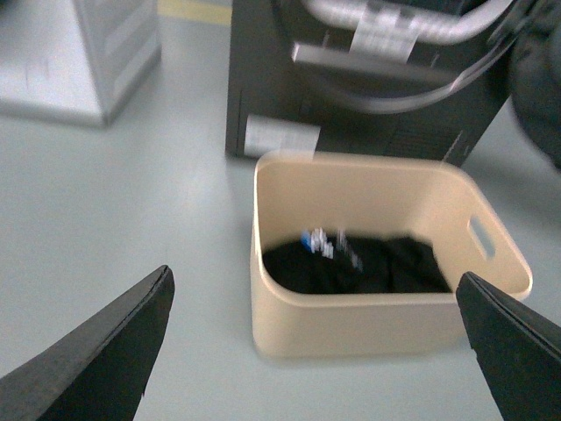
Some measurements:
Who is nearer to the camera, pixel 474,278 or pixel 251,364?

pixel 474,278

does pixel 137,388 sit further than 2 inches away from the lens
True or false?

true

Depth of pixel 507,367 from the viewer, in inches?

approx. 3 inches

Of the two, pixel 171,295 and pixel 85,346, which one is farther back?

pixel 171,295

Guess how far pixel 100,323 is from the lens. Report lengths in inches.

approx. 3 inches

Measure how far pixel 171,295 and pixel 137,388 are from each other. Report lengths in inches.

approx. 1 inch

how far is pixel 474,278 from pixel 100,323 in real life
Report lengths in inches.

approx. 4 inches

